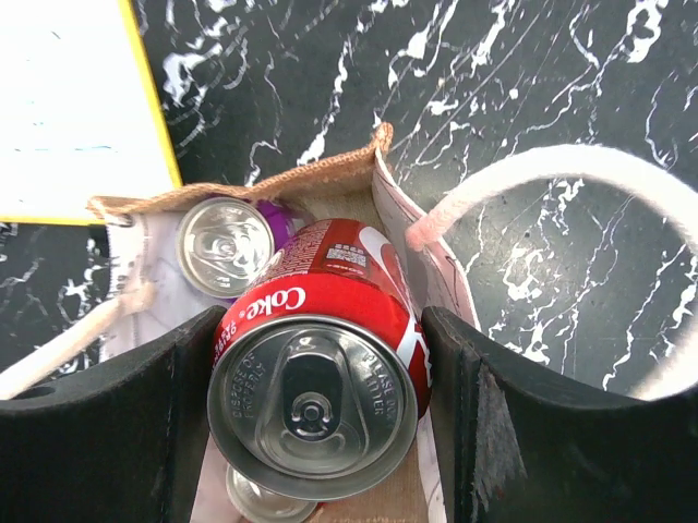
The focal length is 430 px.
How far apart, point to point, are the Coke can located at (319, 376) and the purple can located at (226, 245), in cm? Digits only.
Answer: 13.7
What's the depth to the surface at (193, 387), in cm? Digits only.
Answer: 11.7
Depth of the purple can located at (226, 245) from the viewer, in cm? Digits only.
Answer: 22.6
So which is further, the Coke can located at (319, 376) or the surface at (574, 329)?
Answer: surface at (574, 329)
Roughly how far is the surface at (300, 460) from the surface at (221, 178) in the actual scene, in cm? Digits only.
Answer: 27.2
